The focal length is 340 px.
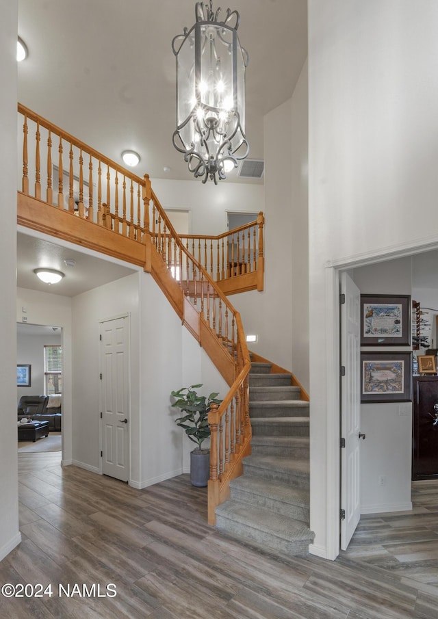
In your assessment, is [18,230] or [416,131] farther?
[18,230]

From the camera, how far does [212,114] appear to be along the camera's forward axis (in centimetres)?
227

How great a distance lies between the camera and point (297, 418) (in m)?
4.16

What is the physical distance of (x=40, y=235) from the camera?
134 inches

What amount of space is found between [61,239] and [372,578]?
405 cm

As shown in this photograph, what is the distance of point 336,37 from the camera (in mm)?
2797

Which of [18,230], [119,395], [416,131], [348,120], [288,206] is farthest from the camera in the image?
[288,206]

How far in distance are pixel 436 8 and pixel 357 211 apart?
4.12 feet

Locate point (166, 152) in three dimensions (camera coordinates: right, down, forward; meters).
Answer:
(-1.10, -3.30, 7.18)

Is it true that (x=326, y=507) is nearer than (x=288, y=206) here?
Yes

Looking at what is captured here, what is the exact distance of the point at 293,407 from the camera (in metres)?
4.38

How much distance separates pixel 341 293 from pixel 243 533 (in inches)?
92.2

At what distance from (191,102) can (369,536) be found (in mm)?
3914

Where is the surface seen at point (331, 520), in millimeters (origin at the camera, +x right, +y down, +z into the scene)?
(903, 1691, 2736)

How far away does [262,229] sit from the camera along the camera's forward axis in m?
6.27

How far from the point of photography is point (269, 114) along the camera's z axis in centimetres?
625

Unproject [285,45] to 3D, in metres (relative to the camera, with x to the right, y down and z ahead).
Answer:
(0.93, -3.67, 4.74)

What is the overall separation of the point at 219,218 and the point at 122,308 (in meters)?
4.21

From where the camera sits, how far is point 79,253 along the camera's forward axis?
12.6 ft

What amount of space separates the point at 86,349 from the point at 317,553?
418 centimetres

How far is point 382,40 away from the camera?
2.46 meters

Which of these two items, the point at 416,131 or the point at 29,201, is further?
the point at 29,201

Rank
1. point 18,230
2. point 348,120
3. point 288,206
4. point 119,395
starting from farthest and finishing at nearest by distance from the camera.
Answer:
point 288,206 → point 119,395 → point 18,230 → point 348,120
